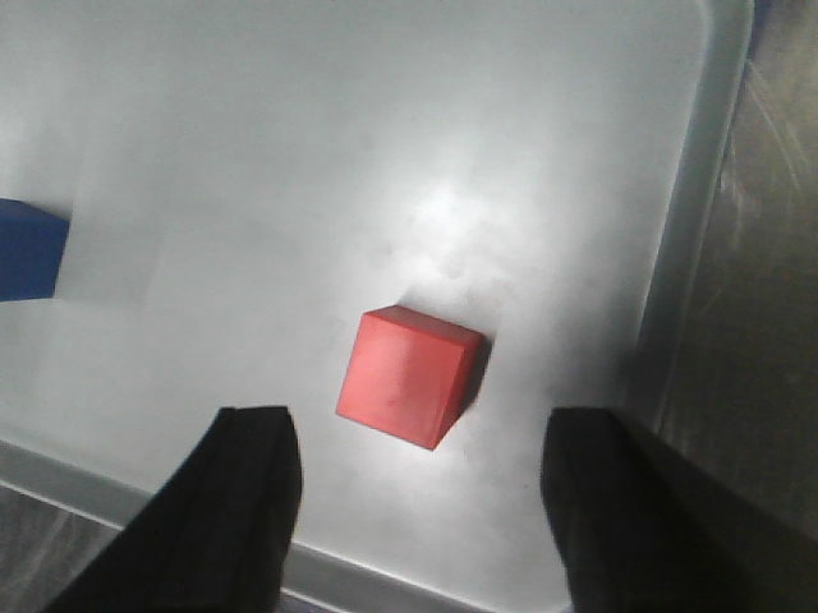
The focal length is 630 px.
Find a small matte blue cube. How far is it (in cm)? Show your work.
Pixel: (32, 235)
Endpoints: (34, 208), (34, 298)
Apparent span = 298 − 208 = 90 px
Real span ≈ 3.7 cm
Depth = focal length × real span ÷ apparent span = 630 × 3.7 ÷ 90 = 25.9 cm
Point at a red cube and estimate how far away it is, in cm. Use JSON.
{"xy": [413, 358], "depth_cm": 19.7}
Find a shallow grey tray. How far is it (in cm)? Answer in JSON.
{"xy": [271, 171], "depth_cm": 24.4}
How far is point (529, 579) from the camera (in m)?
0.223
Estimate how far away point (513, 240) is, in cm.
21.9
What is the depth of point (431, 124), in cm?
22.5
